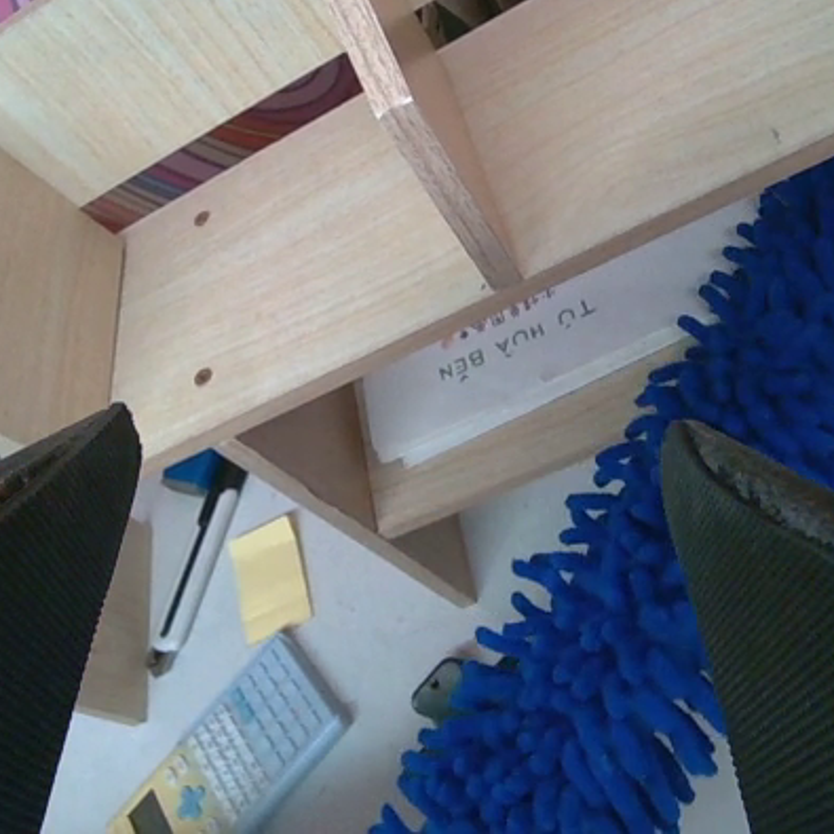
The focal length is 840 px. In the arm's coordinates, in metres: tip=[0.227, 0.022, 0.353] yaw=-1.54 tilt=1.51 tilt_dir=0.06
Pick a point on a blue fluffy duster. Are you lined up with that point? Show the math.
Blue fluffy duster: pixel (575, 733)
Where the gripper would land if lowered vertically: (647, 663)
Offset right in the image ≈ -0.029 m
Offset up in the image ≈ -0.019 m
Image right, in the arm's axes = (cos(yaw), sin(yaw)) = (cos(-1.54), sin(-1.54)) = (0.031, -1.000)
Image up, in the arm's axes = (-sin(yaw), cos(yaw)) = (1.000, 0.031)
Move = offset right · image right + offset up · image up = -0.029 · (0.031, -1.000) + (-0.019) · (1.000, 0.031) = (-0.020, 0.028) m
Goal = tip + move = (0.227, 0.022) + (-0.020, 0.028) = (0.207, 0.050) m
Distance to move = √((-0.020)² + 0.028²) = 0.034 m
Lined up (within 0.02 m)? 0.034 ≥ 0.02, so no
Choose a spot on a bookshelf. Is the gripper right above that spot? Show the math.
Bookshelf: pixel (811, 11)
Where the gripper would land if lowered vertically: (647, 663)
Offset right in the image ≈ 0.107 m
Offset up in the image ≈ 0.189 m
Image right, in the arm's axes = (cos(yaw), sin(yaw)) = (cos(-1.54), sin(-1.54)) = (0.031, -1.000)
Image up, in the arm's axes = (-sin(yaw), cos(yaw)) = (1.000, 0.031)
Move = offset right · image right + offset up · image up = 0.107 · (0.031, -1.000) + 0.189 · (1.000, 0.031) = (0.192, -0.101) m
Goal = tip + move = (0.227, 0.022) + (0.192, -0.101) = (0.419, -0.079) m
Distance to move = √(0.192² + (-0.101)²) = 0.217 m
Lined up (within 0.02 m)? 0.217 ≥ 0.02, so no
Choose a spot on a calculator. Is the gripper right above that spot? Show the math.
Calculator: pixel (271, 727)
Where the gripper would land if lowered vertically: (647, 663)
Offset right in the image ≈ -0.266 m
Offset up in the image ≈ 0.027 m (measured parallel to the ground, though from here the point appears below the landing spot)
Image right, in the arm's axes = (cos(yaw), sin(yaw)) = (cos(-1.54), sin(-1.54)) = (0.031, -1.000)
Image up, in the arm's axes = (-sin(yaw), cos(yaw)) = (1.000, 0.031)
Move = offset right · image right + offset up · image up = -0.266 · (0.031, -1.000) + 0.027 · (1.000, 0.031) = (0.019, 0.267) m
Goal = tip + move = (0.227, 0.022) + (0.019, 0.267) = (0.246, 0.289) m
Distance to move = √(0.019² + 0.267²) = 0.268 m
Lined up (within 0.02 m)? 0.268 ≥ 0.02, so no
